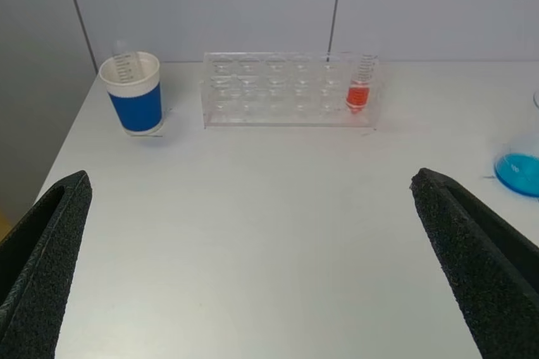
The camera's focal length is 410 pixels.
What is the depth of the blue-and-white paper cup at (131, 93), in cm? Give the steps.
Physical size ≈ 6.7 cm
Edges: (108, 95), (160, 92)
Size in the image = √((160 - 108)² + (95 - 92)²) = 52 px
Distance = focal length · physical size / size in the image = 410 · 6.7 / 52 = 52.8 cm
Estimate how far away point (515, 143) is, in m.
0.527
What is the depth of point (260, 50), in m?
0.685
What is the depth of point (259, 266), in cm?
42.7
